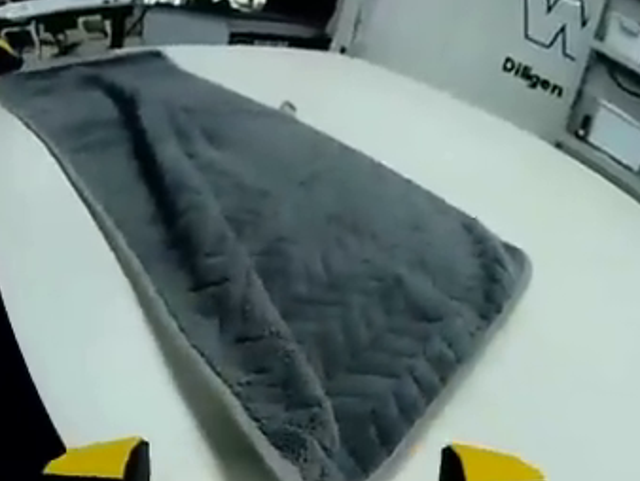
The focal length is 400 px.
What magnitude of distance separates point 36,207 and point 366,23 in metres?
3.036

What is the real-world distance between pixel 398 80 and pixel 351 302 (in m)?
1.015

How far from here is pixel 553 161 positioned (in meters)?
0.784

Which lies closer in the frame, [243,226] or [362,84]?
[243,226]

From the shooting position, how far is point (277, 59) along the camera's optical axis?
91.8 centimetres

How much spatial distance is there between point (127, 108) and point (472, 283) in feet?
1.313

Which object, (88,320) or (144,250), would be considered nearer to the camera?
(88,320)

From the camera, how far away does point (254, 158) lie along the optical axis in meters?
0.360

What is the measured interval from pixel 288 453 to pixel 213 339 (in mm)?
68

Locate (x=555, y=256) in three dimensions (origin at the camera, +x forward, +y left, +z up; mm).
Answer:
(363, -244, -13)

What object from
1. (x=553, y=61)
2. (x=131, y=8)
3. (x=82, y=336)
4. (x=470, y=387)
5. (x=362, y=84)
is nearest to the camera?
(x=82, y=336)

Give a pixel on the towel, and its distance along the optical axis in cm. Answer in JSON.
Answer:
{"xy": [264, 230], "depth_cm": 26.7}

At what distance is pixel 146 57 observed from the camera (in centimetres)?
63.5

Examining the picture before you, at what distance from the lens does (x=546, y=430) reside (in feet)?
0.584

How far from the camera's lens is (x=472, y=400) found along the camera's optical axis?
0.189 m

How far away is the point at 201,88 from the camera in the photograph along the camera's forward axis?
0.534m

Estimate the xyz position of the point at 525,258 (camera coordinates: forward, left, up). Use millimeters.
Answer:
(318, -180, -13)

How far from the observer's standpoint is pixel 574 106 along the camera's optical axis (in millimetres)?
2131
